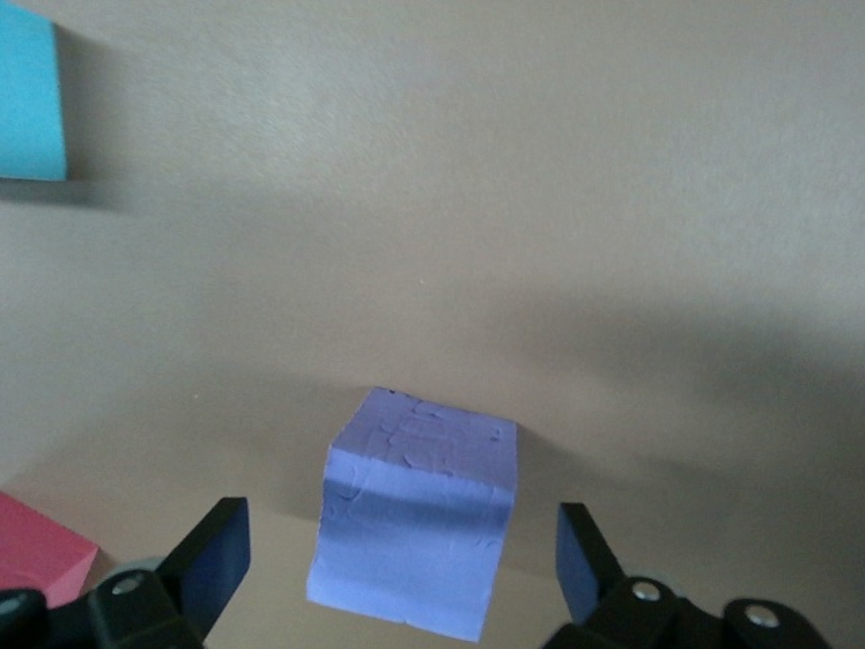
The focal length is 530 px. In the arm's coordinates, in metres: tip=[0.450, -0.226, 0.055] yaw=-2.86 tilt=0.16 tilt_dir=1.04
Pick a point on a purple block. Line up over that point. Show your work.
Purple block: pixel (422, 472)
Where the gripper would land: (405, 523)
Error right in the picture ≈ 0.006 m
Error up in the picture ≈ 0.017 m
Picture right, in the arm's axes = (cos(yaw), sin(yaw)) = (cos(-2.86), sin(-2.86)) = (-0.961, -0.278)
Picture up, in the arm's axes = (-sin(yaw), cos(yaw)) = (0.278, -0.961)
Move = error right × picture right + error up × picture up = 0.006 × (-0.961, -0.278) + 0.017 × (0.278, -0.961) = (-0.001, -0.018) m
New position = tip + move = (0.450, -0.226) + (-0.001, -0.018) = (0.449, -0.244) m
Length of the move = √((-0.001)² + (-0.018)²) = 0.018 m
Lined up before the move (within 0.02 m)? 0.018 < 0.02, so yes
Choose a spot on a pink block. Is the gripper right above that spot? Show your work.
Pink block: pixel (46, 557)
Where the gripper would land: (405, 523)
Error right in the picture ≈ -0.180 m
Error up in the picture ≈ -0.056 m
Picture right, in the arm's axes = (cos(yaw), sin(yaw)) = (cos(-2.86), sin(-2.86)) = (-0.961, -0.278)
Picture up, in the arm's axes = (-sin(yaw), cos(yaw)) = (0.278, -0.961)
Move = error right × picture right + error up × picture up = -0.180 × (-0.961, -0.278) + (-0.056) × (0.278, -0.961) = (0.157, 0.104) m
New position = tip + move = (0.450, -0.226) + (0.157, 0.104) = (0.607, -0.122) m
Length of the move = √(0.157² + 0.104²) = 0.188 m
Lined up (within 0.02 m)? 0.188 ≥ 0.02, so no
